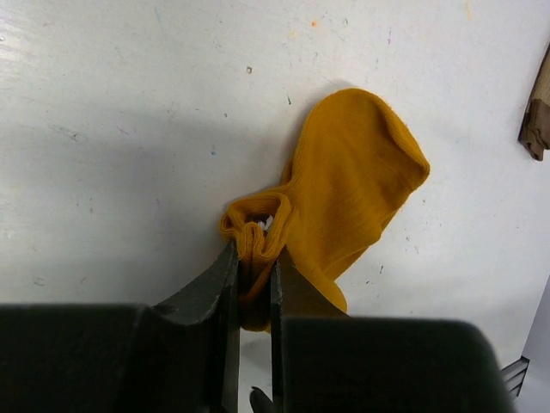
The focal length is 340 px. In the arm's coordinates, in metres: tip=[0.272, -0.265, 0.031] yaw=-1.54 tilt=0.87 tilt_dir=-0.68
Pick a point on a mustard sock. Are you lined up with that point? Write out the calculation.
Mustard sock: at (357, 163)
Going straight down, the gripper lands at: (235, 235)
Offset right in the image ≈ 0.064 m
Offset up in the image ≈ 0.033 m
Image right, in the arm's axes = (cos(yaw), sin(yaw)) = (cos(-1.54), sin(-1.54)) = (0.031, -1.000)
Image up, in the arm's axes = (-sin(yaw), cos(yaw)) = (1.000, 0.031)
Move = offset right × image right + offset up × image up = 0.064 × (0.031, -1.000) + 0.033 × (1.000, 0.031) = (0.035, -0.063) m
Target = tip + move = (0.272, -0.265) + (0.035, -0.063) = (0.307, -0.328) m
Distance to move = √(0.035² + (-0.063)²) = 0.072 m
Lined up (within 0.02 m)? 0.072 ≥ 0.02, so no
